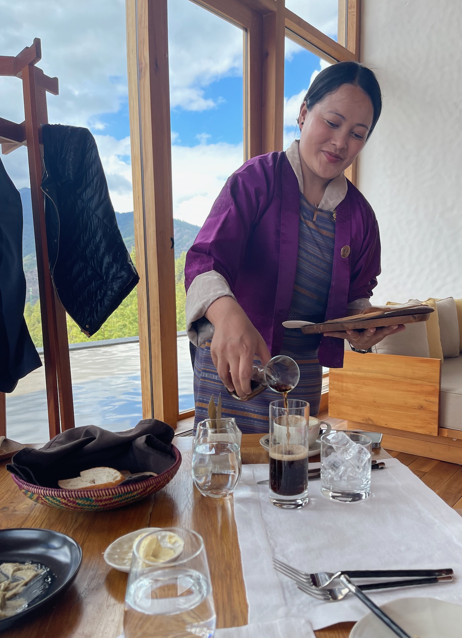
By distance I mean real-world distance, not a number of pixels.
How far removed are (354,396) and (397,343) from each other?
47 centimetres

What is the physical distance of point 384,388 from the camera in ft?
10.2

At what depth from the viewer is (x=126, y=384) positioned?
2.73 m

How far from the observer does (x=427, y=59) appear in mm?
4334

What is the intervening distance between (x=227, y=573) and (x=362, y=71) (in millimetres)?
1292

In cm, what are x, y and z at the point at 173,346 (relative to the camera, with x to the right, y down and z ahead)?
(-33, 16, 274)

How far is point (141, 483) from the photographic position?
77cm

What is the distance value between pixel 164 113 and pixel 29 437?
181 cm

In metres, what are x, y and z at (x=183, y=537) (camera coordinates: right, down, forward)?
(-0.04, 0.20, 0.44)

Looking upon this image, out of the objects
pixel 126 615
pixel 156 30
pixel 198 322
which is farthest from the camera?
pixel 156 30

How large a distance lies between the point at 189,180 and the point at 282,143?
2.87 feet

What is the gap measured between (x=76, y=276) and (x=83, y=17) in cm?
148

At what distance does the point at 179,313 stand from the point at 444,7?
3737mm

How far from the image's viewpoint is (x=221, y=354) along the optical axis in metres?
0.87

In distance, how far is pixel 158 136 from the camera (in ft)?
8.46

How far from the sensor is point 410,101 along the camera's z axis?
14.6 feet

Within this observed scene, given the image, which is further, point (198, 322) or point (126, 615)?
point (198, 322)

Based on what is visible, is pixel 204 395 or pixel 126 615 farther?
pixel 204 395

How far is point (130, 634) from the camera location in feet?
1.28

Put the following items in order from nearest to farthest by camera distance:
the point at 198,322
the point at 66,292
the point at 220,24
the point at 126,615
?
the point at 126,615 < the point at 198,322 < the point at 66,292 < the point at 220,24

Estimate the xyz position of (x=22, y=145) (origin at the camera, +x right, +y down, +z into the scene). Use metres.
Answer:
(-0.72, -0.60, 1.64)

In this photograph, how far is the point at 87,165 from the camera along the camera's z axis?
5.68ft
